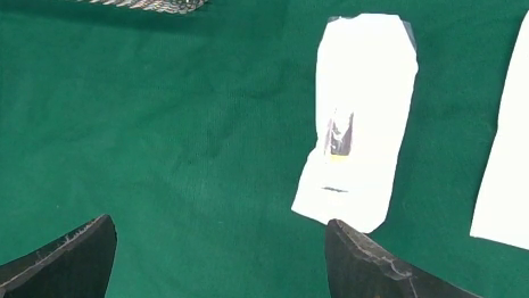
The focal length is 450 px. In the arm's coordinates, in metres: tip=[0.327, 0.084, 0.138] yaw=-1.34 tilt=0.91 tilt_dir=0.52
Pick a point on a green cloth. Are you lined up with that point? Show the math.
Green cloth: pixel (30, 116)
Where the gripper would land if lowered vertically: (295, 202)
Error right in the picture ≈ -0.197 m
Error up in the picture ≈ 0.057 m
Picture right, in the arm's axes = (cos(yaw), sin(yaw)) = (cos(-1.34), sin(-1.34)) = (0.229, -0.973)
Picture up, in the arm's axes = (-sin(yaw), cos(yaw)) = (0.973, 0.229)
Move = error right × picture right + error up × picture up = -0.197 × (0.229, -0.973) + 0.057 × (0.973, 0.229) = (0.010, 0.205) m
New position = tip + move = (0.327, 0.084) + (0.010, 0.205) = (0.337, 0.289) m
Length of the move = √(0.010² + 0.205²) = 0.205 m
Lined up (within 0.02 m)? 0.205 ≥ 0.02, so no
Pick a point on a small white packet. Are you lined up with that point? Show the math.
Small white packet: pixel (366, 52)
Where the gripper would land if lowered vertically: (295, 202)
Error right in the picture ≈ 0.041 m
Error up in the picture ≈ 0.081 m
Picture right, in the arm's axes = (cos(yaw), sin(yaw)) = (cos(-1.34), sin(-1.34)) = (0.229, -0.973)
Picture up, in the arm's axes = (-sin(yaw), cos(yaw)) = (0.973, 0.229)
Move = error right × picture right + error up × picture up = 0.041 × (0.229, -0.973) + 0.081 × (0.973, 0.229) = (0.088, -0.021) m
New position = tip + move = (0.327, 0.084) + (0.088, -0.021) = (0.415, 0.063) m
Length of the move = √(0.088² + (-0.021)²) = 0.090 m
Lined up (within 0.02 m)? 0.090 ≥ 0.02, so no
